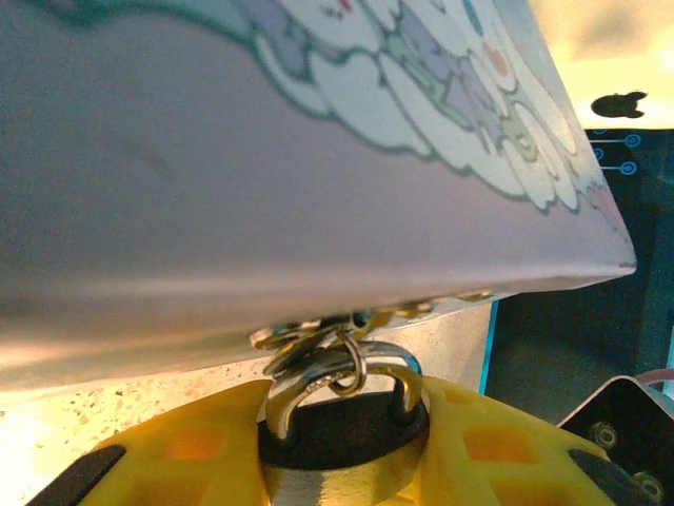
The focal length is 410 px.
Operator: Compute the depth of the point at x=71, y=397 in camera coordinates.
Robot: Around 13.1 centimetres
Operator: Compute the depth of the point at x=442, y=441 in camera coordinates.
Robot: Around 6.5 centimetres
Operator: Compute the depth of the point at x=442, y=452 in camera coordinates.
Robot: Around 6.2 centimetres
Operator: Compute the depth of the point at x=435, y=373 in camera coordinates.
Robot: Around 40.4 centimetres
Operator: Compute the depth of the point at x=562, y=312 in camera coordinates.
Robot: Around 56.6 centimetres
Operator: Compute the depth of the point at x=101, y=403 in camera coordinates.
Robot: Around 14.0 centimetres
